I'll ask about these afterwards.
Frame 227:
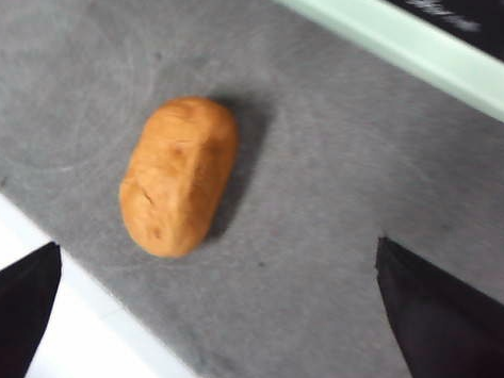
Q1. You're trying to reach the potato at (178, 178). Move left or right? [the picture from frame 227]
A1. Left

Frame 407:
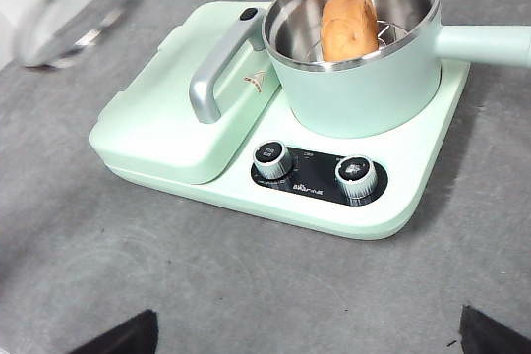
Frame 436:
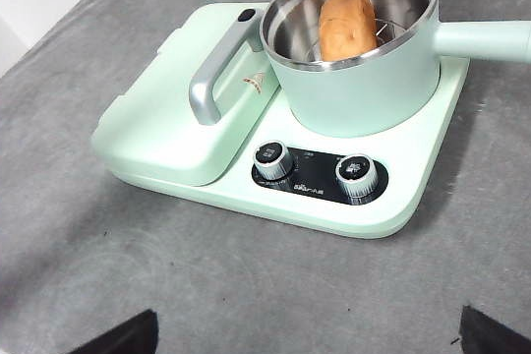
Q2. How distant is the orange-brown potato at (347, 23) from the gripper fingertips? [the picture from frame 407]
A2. 0.326 metres

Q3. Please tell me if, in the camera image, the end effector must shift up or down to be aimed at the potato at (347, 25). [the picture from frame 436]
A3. Up

